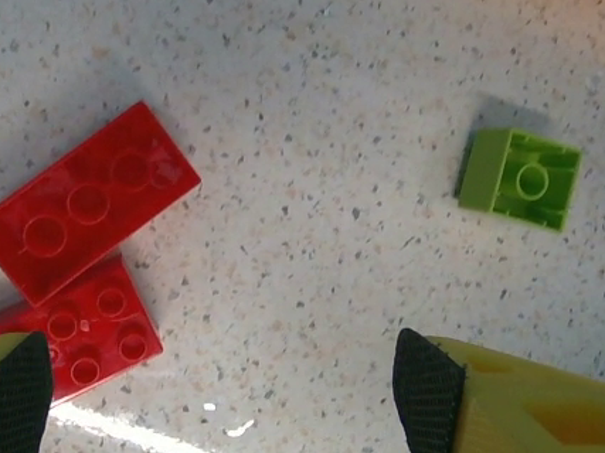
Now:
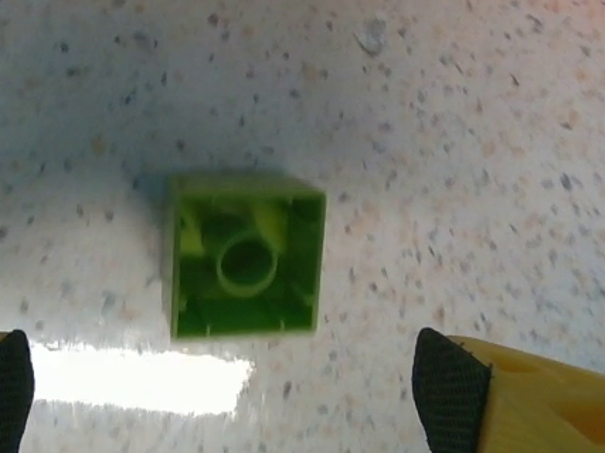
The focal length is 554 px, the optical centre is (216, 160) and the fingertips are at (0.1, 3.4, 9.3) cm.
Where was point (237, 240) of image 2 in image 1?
[529, 167]
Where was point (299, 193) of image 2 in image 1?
[571, 147]
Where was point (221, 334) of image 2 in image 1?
[513, 217]
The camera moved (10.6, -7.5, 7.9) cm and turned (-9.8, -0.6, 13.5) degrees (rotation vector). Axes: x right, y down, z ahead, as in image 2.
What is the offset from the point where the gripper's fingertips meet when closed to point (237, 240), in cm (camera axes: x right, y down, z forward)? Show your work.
Same point in image 1: (529, 167)
Lens distortion: small
Corrected for the turn = (529, 167) rotated by (9.8, 0.6, -13.5) degrees = (526, -5)
Shift in x = 526 - 237 = 289 px
Pixels from centre = 526 - 216 = 310 px
Depth = (focal length × move right - pixels from centre × move ahead) / shift = (554 × 10.6 - 310 × 7.9) / 289 = (5872.4 - 2449) / 289 = 3423.4 / 289 = 11.8 cm
Right of the camera = (x - centre x) × depth / focal length = (237 - 216) × 11.8 / 554 = 0.4 cm
Down from the camera = (y - centre y) × depth / focal length = (240 - 160) × 11.8 / 554 = 1.7 cm
Offset = (right, down, depth) - fingertips = (0.4, 1.7, 11.8) - (0.1, 3.4, 9.3) = (0.3, -1.7, 2.5) cm
Would closing now pinch that exact spot? no
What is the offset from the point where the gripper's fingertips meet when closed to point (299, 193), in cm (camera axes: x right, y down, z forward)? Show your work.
Same point in image 1: (571, 147)
Lens distortion: small
Corrected for the turn = (571, 147) rotated by (9.8, 0.6, -13.5) degrees = (566, -36)
Shift in x = 566 - 299 = 267 px
Pixels from centre = 566 - 216 = 350 px
Depth = (focal length × move right - pixels from centre × move ahead) / shift = (554 × 10.6 - 350 × 7.9) / 267 = (5872.4 - 2765) / 267 = 3107.4 / 267 = 11.6 cm
Right of the camera = (x - centre x) × depth / focal length = (299 - 216) × 11.6 / 554 = 1.7 cm
Down from the camera = (y - centre y) × depth / focal length = (193 - 160) × 11.6 / 554 = 0.7 cm
Offset = (right, down, depth) - fingertips = (1.7, 0.7, 11.6) - (0.1, 3.4, 9.3) = (1.6, -2.7, 2.3) cm
Would closing now pinch that exact spot? no
